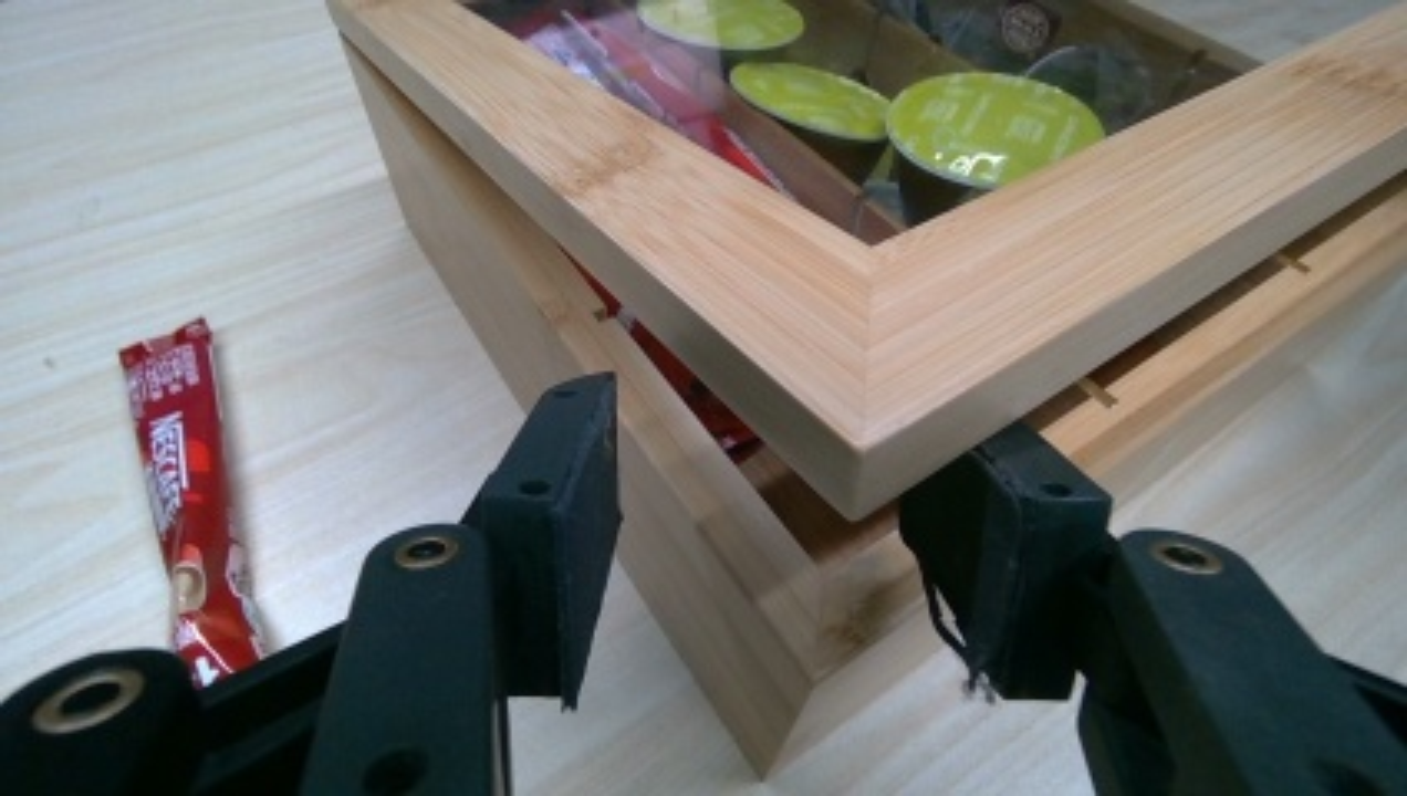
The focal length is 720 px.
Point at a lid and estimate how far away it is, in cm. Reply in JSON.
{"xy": [983, 124], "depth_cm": 18.0}
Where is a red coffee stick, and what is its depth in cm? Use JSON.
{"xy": [167, 363], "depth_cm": 21.9}
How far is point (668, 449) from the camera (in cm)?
12.6
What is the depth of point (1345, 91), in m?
0.13
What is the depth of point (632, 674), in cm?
17.4
